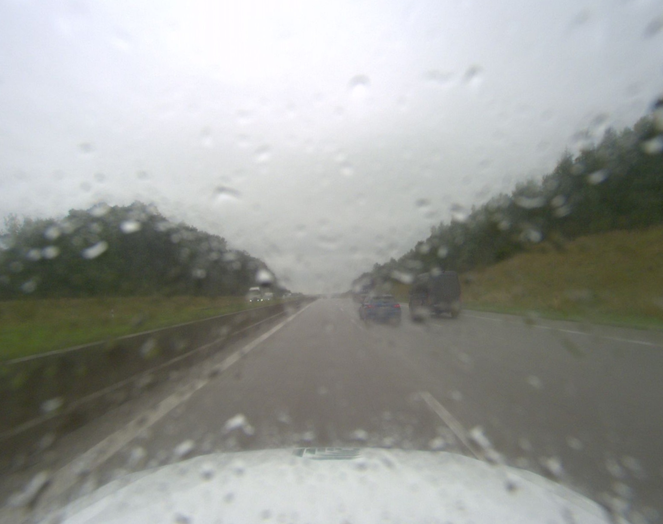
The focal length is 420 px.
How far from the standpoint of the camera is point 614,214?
49.5 meters

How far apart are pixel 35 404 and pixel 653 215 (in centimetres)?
5292

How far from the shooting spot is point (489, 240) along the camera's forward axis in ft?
203

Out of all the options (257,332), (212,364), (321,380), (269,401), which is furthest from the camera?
(257,332)

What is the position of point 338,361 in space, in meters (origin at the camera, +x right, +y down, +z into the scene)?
(0.13, 2.20, 9.14)

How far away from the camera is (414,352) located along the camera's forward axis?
33.2ft

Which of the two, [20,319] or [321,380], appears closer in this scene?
[321,380]

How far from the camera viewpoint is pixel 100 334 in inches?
272

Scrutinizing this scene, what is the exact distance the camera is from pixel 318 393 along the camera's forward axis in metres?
6.24

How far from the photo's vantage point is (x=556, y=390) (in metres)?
6.25

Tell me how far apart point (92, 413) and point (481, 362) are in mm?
7176

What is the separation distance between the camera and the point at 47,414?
13.9 feet

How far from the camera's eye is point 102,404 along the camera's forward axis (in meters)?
5.24

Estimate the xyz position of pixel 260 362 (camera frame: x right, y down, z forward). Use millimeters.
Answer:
(-1550, 2165, 8867)

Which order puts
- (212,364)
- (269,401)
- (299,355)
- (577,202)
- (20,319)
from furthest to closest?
1. (577,202)
2. (20,319)
3. (299,355)
4. (212,364)
5. (269,401)

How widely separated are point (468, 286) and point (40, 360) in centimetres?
2072

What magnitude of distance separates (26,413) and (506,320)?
20345 millimetres

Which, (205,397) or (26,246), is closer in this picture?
(205,397)

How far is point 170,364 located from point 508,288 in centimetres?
3683

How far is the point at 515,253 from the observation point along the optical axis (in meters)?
58.6

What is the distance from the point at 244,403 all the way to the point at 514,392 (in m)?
3.97

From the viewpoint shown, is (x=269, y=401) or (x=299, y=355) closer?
(x=269, y=401)

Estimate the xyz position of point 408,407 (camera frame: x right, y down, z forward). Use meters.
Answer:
(1.01, 1.90, 5.42)
